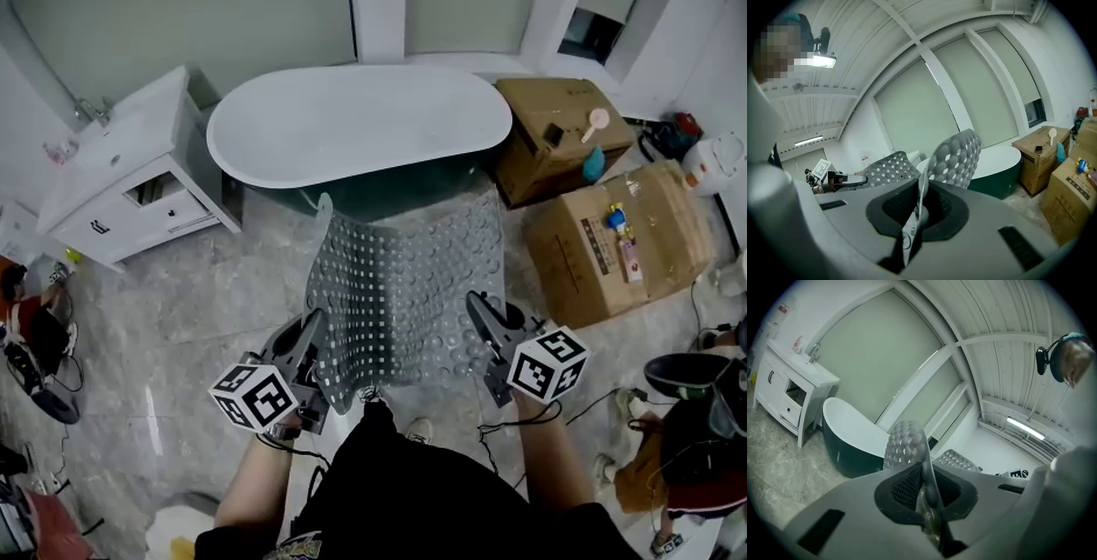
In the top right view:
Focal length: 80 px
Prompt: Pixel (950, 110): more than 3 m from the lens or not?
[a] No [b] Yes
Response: a

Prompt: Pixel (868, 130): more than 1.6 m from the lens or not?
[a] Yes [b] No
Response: a

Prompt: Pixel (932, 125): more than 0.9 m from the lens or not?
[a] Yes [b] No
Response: a

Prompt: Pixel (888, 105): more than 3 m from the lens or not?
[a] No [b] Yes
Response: a

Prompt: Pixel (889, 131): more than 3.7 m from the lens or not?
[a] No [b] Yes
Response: a

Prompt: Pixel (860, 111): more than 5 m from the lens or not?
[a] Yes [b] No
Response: b

